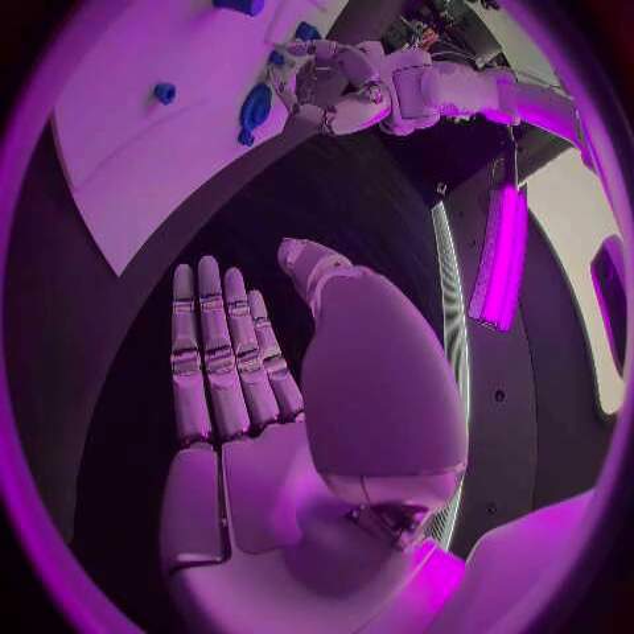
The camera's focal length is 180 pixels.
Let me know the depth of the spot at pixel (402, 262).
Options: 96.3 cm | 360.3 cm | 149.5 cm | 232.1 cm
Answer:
149.5 cm
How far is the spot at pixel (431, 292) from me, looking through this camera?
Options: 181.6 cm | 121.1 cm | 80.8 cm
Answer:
181.6 cm
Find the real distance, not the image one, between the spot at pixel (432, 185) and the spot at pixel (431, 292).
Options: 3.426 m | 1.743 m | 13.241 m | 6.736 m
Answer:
1.743 m
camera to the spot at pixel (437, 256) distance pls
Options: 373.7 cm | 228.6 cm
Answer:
228.6 cm
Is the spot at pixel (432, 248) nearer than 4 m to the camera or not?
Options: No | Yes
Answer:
Yes
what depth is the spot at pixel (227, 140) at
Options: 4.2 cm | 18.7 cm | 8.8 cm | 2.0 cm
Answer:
18.7 cm
